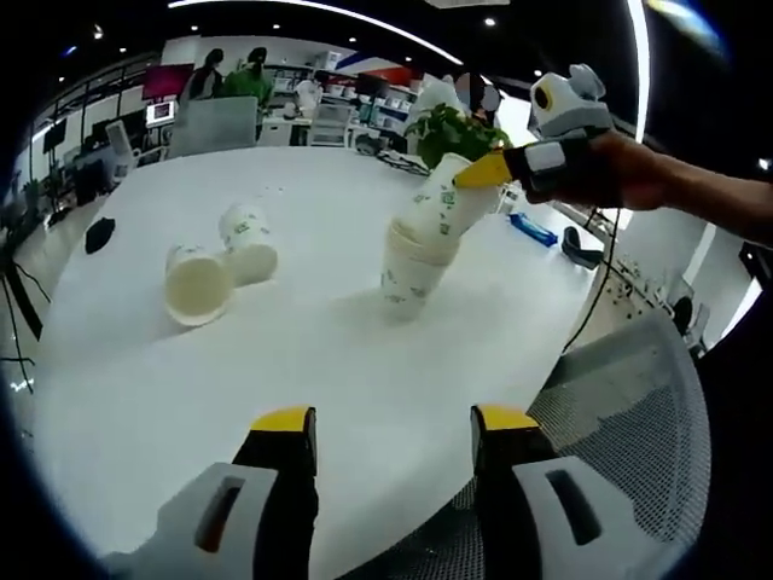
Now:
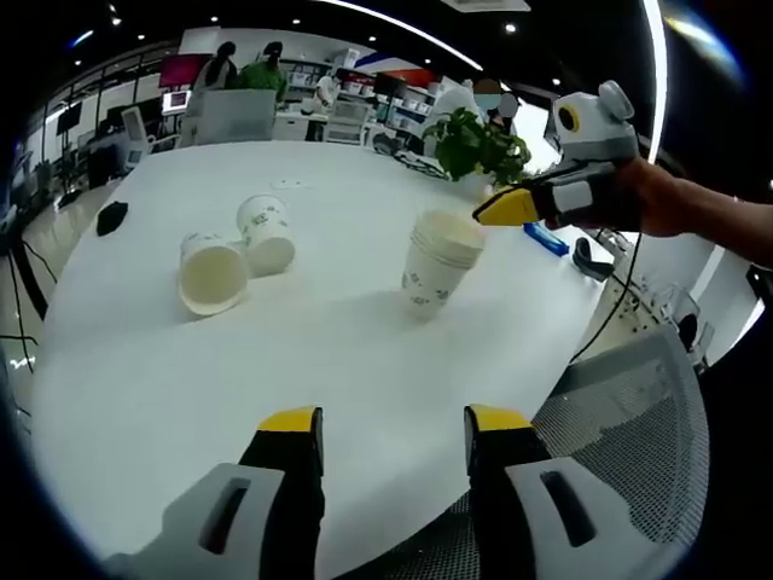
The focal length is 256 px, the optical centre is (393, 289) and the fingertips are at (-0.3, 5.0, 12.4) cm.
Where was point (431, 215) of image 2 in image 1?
[408, 212]
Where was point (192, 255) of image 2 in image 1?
[175, 267]
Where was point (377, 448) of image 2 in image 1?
[369, 451]
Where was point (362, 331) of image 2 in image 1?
[346, 333]
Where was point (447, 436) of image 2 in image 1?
[447, 437]
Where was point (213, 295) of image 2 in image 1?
[199, 306]
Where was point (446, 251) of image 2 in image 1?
[422, 248]
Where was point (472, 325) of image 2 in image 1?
[458, 321]
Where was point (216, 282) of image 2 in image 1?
[201, 293]
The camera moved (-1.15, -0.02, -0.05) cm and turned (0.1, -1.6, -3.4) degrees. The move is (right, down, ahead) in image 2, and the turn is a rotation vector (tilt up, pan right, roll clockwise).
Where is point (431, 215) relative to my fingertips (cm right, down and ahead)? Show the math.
Match in image 1: (408, 212)
Lens distortion: too large to triangulate
Estimated depth ≈ 25.9 cm
Right of the camera ≈ 4.0 cm
Down from the camera ≈ -7.8 cm
Offset = (right, down, depth) − fingertips = (4.0, -7.8, 25.9) − (-0.3, 5.0, 12.4) = (4.3, -12.8, 13.5) cm
Between the fingers? no
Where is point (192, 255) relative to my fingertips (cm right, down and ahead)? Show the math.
Match in image 1: (175, 267)
Lens distortion: too large to triangulate
Estimated depth ≈ 17.1 cm
Right of the camera ≈ -17.6 cm
Down from the camera ≈ -3.0 cm
Offset = (right, down, depth) − fingertips = (-17.6, -3.0, 17.1) − (-0.3, 5.0, 12.4) = (-17.3, -8.0, 4.7) cm
Between the fingers? no
